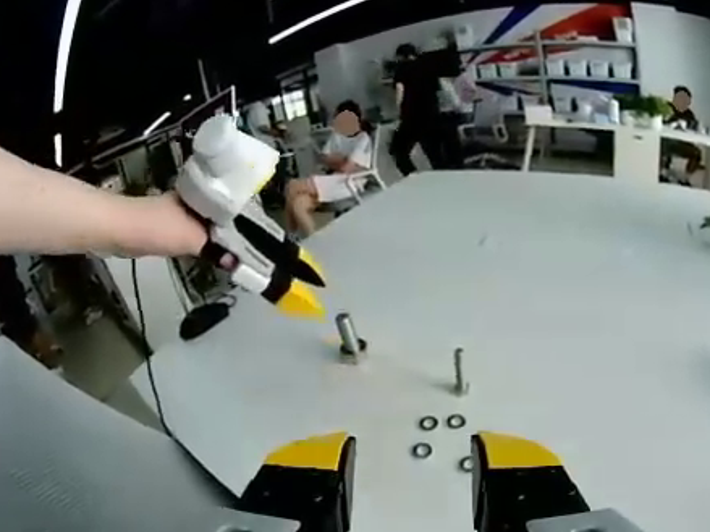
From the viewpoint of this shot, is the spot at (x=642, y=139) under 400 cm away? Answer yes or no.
yes

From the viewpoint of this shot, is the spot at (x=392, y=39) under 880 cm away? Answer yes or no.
yes

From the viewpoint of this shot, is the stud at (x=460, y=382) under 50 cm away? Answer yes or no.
yes

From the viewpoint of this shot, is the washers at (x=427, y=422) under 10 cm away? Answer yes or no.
no

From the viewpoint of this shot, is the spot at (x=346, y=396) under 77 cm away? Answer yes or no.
yes

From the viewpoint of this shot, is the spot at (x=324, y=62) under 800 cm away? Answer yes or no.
yes

